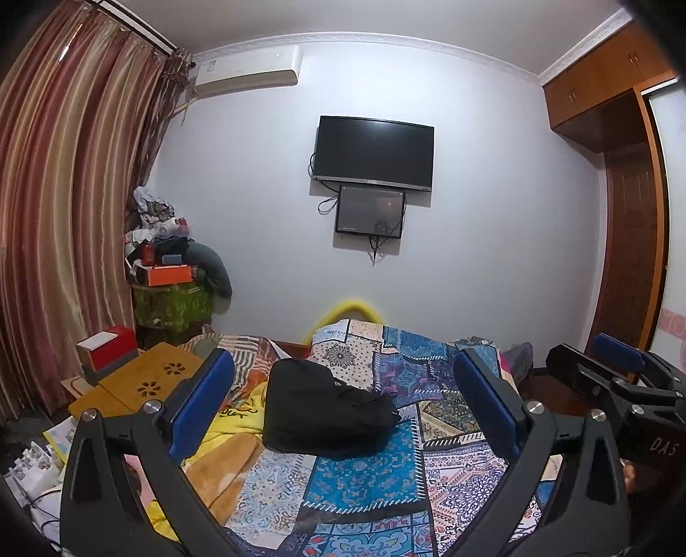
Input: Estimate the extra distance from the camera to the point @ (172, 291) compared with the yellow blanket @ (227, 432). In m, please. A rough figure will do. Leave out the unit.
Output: 0.8
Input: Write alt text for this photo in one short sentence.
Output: A bedroom with a dark folded cloth on a colourful patchwork bed cover, seen past open gripper jaws.
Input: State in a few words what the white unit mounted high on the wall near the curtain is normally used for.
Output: Cooling or heating the room
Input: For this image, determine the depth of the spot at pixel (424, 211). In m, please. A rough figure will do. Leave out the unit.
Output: 1.5
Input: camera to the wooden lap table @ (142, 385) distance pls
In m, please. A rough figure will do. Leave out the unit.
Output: 0.6
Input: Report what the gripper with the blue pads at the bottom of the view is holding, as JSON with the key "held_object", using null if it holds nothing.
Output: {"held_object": null}
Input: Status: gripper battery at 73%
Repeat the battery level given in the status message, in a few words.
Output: 73%
